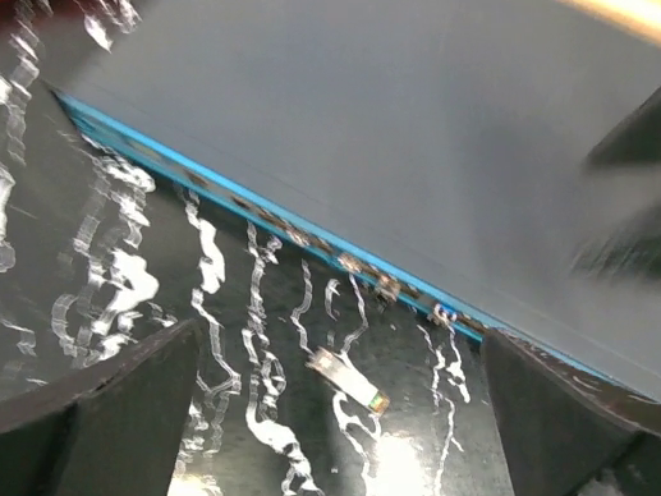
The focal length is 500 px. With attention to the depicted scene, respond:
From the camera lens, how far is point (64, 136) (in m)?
0.38

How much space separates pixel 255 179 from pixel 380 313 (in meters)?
0.12

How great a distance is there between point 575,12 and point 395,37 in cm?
15.9

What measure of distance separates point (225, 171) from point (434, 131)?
147 mm

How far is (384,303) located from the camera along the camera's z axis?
34.6cm

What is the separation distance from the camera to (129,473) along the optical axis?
0.10 meters

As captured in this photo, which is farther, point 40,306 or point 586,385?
point 40,306

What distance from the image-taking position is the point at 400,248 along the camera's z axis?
316 mm

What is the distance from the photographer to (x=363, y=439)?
0.31 metres

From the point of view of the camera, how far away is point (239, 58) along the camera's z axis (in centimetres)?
36.7

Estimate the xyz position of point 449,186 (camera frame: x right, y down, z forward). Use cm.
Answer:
(8.1, -4.2, 33.7)

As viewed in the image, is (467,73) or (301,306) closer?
(301,306)

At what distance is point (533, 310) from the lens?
306 mm

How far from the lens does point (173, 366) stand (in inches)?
4.94

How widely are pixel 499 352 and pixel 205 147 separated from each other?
10.12 inches

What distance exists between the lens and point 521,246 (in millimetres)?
323

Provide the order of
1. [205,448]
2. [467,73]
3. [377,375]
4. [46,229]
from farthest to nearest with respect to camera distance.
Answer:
[467,73]
[46,229]
[377,375]
[205,448]

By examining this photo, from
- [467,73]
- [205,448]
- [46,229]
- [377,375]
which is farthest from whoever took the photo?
[467,73]

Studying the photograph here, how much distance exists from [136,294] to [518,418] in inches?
11.10

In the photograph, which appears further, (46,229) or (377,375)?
(46,229)

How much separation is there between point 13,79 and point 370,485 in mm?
398

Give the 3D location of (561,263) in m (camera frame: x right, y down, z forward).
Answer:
(0.152, 0.011, 0.320)

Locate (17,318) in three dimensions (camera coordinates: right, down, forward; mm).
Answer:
(-203, 46, 326)
